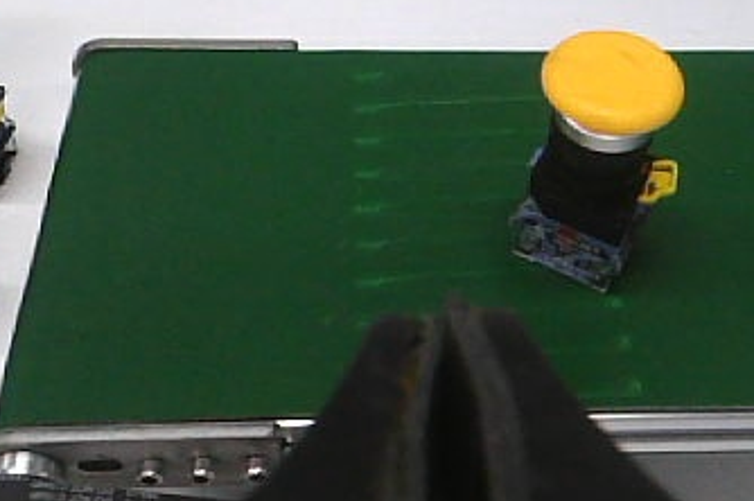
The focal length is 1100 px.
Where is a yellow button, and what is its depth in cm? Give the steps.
Pixel: (610, 80)
Edges: (542, 83), (682, 83)
Apparent size = 682 − 542 = 140 px
Actual size ≈ 3.7 cm
Depth = focal length × actual size / apparent size = 1100 × 3.7 / 140 = 29.1 cm
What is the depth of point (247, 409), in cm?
30.4
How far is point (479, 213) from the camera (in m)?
0.355
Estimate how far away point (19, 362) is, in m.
0.311
